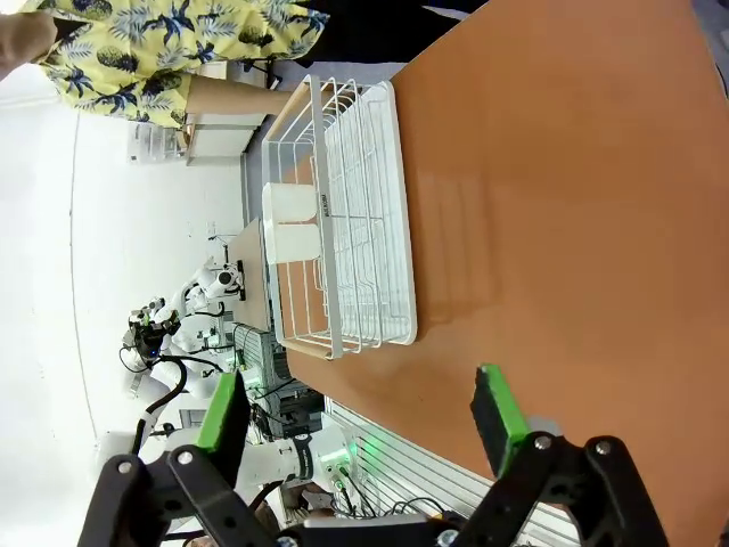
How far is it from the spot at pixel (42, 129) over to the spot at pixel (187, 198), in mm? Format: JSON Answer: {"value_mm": 1899}
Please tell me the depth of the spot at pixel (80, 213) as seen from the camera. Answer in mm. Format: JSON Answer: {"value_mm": 3425}
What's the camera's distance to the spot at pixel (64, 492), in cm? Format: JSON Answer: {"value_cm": 308.0}
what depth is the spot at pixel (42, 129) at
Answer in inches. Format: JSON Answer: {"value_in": 125.4}
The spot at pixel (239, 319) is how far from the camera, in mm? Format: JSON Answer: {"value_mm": 2465}
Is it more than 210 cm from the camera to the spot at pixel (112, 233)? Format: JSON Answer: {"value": true}
